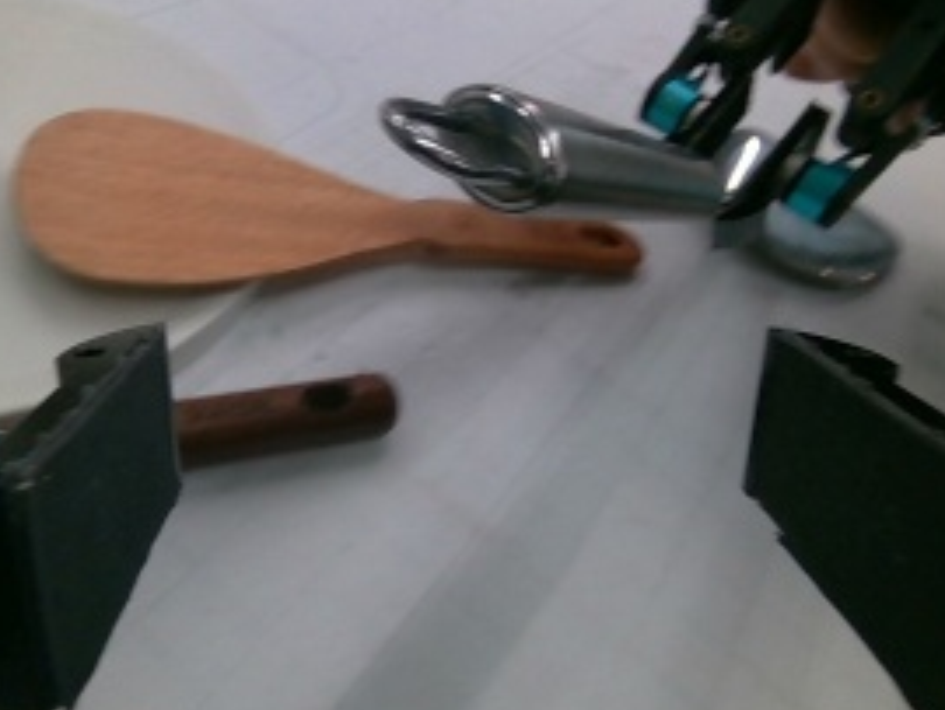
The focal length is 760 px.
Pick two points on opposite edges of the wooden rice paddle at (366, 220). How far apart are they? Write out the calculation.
Real span: about 22.1 cm
Opposite edges: (12, 188), (639, 245)
Span in the image = sqrt((639 - 12)^2 + (245 - 188)^2) = 630 px
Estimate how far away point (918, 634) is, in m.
0.07
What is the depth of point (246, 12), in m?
0.36
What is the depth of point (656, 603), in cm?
20.8
